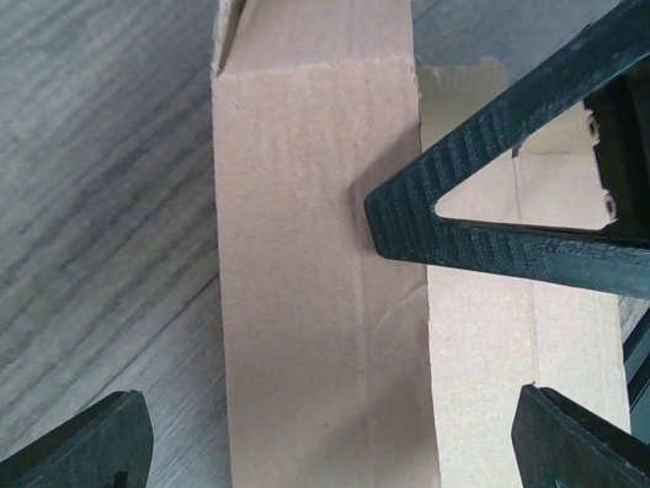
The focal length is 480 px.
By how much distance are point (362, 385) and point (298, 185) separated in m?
0.049

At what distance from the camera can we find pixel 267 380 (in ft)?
0.379

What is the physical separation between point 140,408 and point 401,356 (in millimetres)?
57

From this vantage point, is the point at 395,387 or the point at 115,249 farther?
the point at 115,249

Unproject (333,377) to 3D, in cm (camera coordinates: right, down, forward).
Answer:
(0.2, 3.1, 11.4)

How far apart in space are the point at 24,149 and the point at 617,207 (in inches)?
8.28

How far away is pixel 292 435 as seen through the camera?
115 millimetres

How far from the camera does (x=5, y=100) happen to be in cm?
19.3

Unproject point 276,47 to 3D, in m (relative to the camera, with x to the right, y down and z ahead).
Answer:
(-0.012, -0.050, 0.122)

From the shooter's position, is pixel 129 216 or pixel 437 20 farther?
pixel 437 20

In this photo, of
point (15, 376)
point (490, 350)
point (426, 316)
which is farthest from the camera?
point (490, 350)

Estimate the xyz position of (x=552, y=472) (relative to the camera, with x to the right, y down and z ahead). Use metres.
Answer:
(0.038, 0.038, 0.080)

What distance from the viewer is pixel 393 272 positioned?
0.366 feet

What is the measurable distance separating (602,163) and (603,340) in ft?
0.500

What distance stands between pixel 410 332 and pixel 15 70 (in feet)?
0.626

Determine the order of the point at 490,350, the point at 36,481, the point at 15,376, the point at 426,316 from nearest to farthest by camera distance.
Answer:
the point at 36,481 < the point at 426,316 < the point at 15,376 < the point at 490,350

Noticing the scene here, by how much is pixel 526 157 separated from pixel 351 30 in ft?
0.513

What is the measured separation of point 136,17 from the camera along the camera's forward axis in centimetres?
20.7

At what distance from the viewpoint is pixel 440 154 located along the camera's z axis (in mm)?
100

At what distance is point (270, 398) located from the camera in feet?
0.379

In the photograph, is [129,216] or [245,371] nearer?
[245,371]

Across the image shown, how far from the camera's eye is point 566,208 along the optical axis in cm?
24.6

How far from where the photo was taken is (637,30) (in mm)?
80
